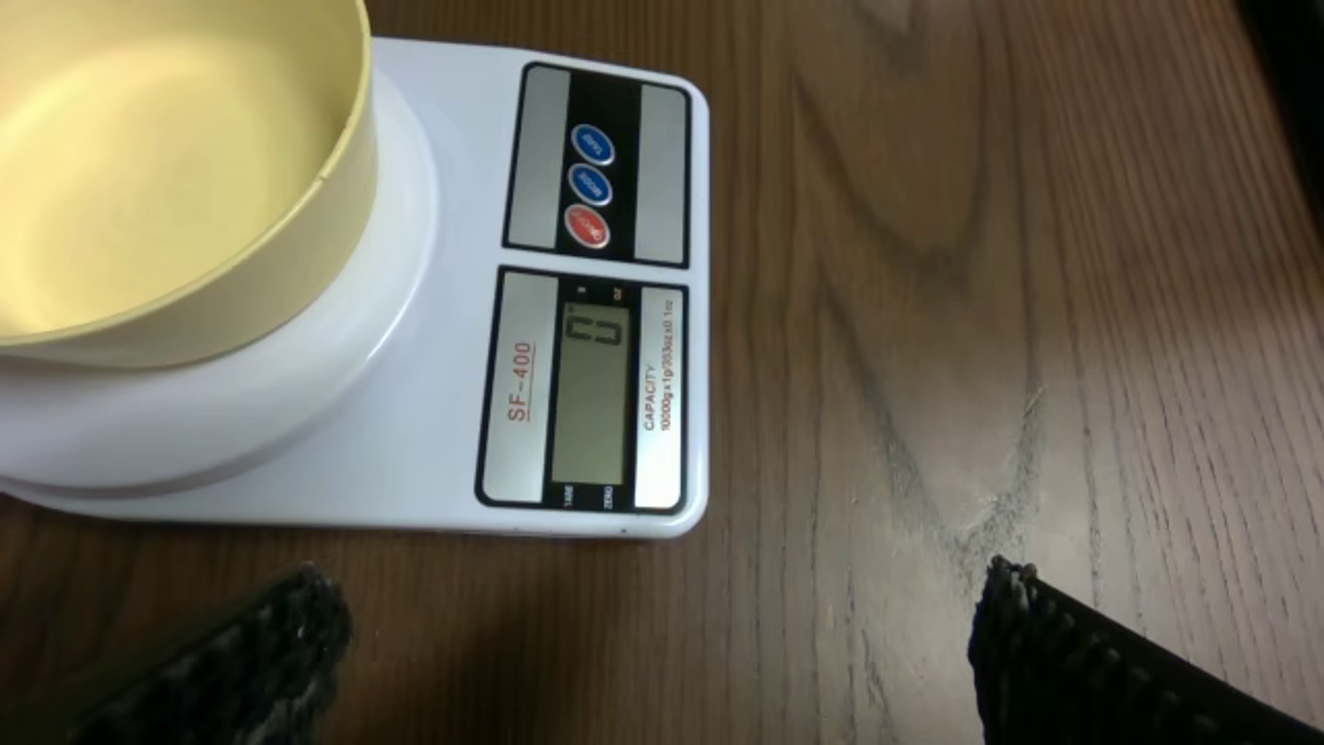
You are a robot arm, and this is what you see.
Measure the width of the grey display at (594, 323) from the image. (Unit: centimetres) Return JSON.
=> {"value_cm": 1.9}
How much length does the grey display at (594, 323) have (centimetres)? Return JSON.
=> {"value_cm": 5.1}
Tell me the distance between the camera and the grey display at (594, 323). (Unit: centimetres) Return JSON.
=> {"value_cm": 19.4}
In the actual world, the grey display at (594, 323) is how far from the scale at (476, 394) (centimetres)? Return JSON.
=> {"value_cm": 3.9}
